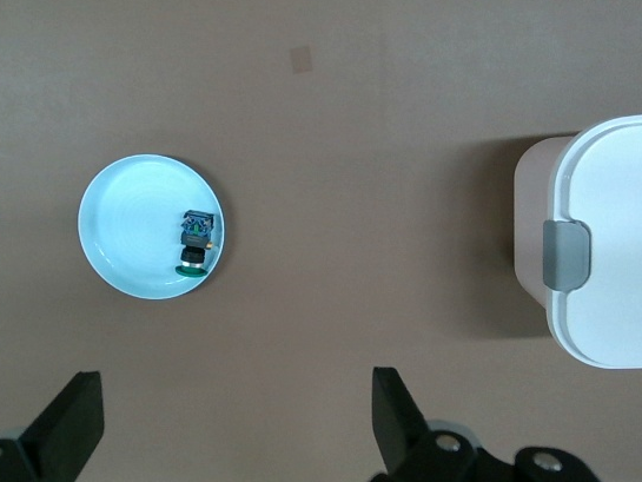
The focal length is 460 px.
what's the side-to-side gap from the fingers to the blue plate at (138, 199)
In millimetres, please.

Probably 155 mm left.

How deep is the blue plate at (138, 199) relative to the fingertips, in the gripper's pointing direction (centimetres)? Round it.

It's 42 cm.

